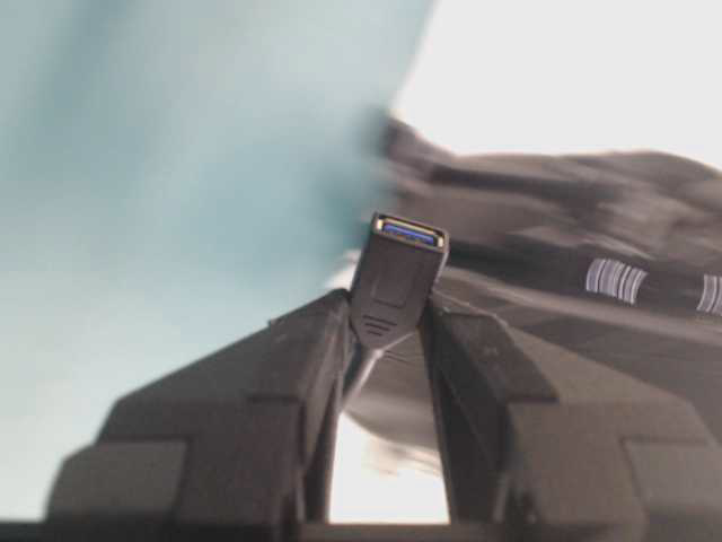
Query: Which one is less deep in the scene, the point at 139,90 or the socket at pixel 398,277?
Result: The socket at pixel 398,277.
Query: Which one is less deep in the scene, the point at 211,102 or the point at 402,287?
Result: The point at 402,287.
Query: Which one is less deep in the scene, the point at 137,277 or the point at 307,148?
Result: The point at 137,277.
